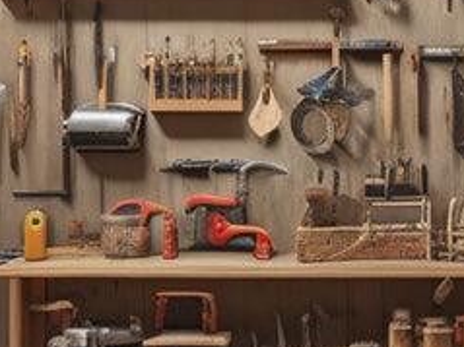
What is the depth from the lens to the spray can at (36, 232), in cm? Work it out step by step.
Edges: (35, 209), (35, 261)
Physical size across the view ~ 19.6 cm
Size in the image = 261 - 209 = 52 px
Focal length ~ 1320 px
Depth = focal length * physical size / size in the image = 1320 * 19.6 / 52 = 497.5 cm
